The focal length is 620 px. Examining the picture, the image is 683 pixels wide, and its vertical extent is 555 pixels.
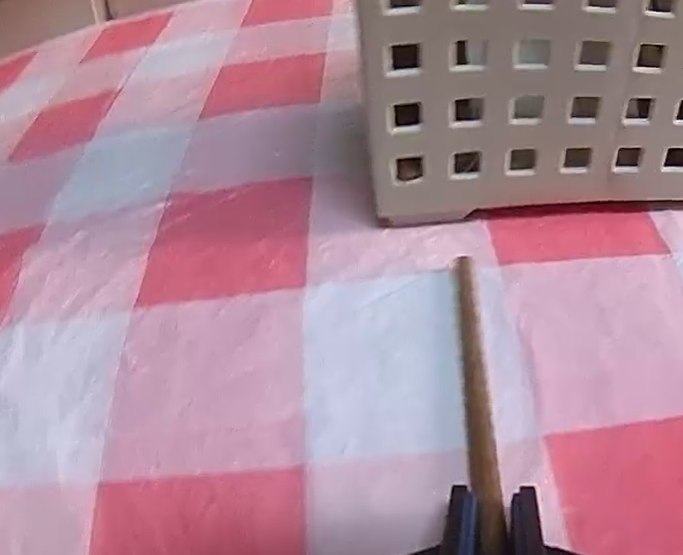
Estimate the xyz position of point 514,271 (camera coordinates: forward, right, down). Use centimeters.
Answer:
(17.5, 5.0, -0.2)

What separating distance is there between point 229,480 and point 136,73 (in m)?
0.266

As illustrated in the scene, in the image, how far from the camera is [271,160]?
23.4 cm

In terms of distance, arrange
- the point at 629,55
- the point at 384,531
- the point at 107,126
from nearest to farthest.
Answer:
the point at 384,531
the point at 629,55
the point at 107,126

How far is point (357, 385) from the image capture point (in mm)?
154

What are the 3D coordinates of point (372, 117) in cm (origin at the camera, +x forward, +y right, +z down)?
(16.6, 0.7, -4.4)

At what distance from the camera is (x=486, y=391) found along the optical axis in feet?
0.475

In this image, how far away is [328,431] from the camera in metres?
0.146

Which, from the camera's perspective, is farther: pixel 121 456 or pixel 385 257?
pixel 385 257

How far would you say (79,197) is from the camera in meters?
0.241

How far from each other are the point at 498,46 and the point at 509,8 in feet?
0.037

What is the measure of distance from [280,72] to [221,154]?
7.4cm

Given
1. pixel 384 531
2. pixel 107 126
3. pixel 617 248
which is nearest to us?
pixel 384 531

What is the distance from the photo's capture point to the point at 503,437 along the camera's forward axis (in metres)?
0.137

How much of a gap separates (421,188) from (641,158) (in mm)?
69

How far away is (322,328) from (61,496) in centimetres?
8.5

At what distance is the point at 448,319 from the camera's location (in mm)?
165

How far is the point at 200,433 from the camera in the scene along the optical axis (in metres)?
0.150

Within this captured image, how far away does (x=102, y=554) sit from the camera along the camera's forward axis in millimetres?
130

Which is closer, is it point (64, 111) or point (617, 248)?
point (617, 248)

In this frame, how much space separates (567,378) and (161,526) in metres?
0.107

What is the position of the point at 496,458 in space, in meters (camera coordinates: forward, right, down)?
(0.131, 0.034, 0.041)
